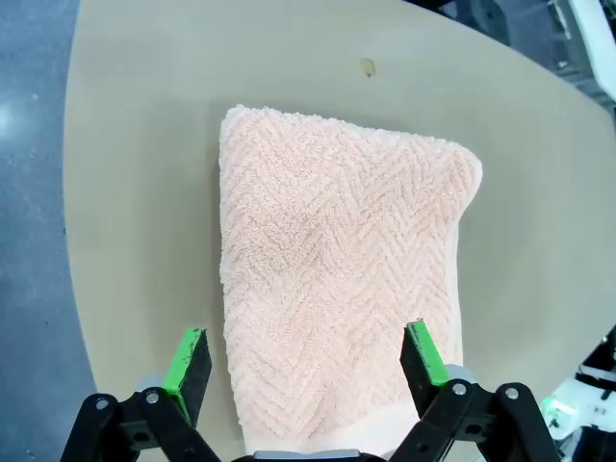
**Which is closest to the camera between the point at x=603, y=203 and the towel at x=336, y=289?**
The towel at x=336, y=289

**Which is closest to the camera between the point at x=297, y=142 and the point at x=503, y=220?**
The point at x=297, y=142

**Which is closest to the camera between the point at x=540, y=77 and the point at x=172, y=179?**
The point at x=172, y=179

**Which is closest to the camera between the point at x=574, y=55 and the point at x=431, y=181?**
The point at x=431, y=181

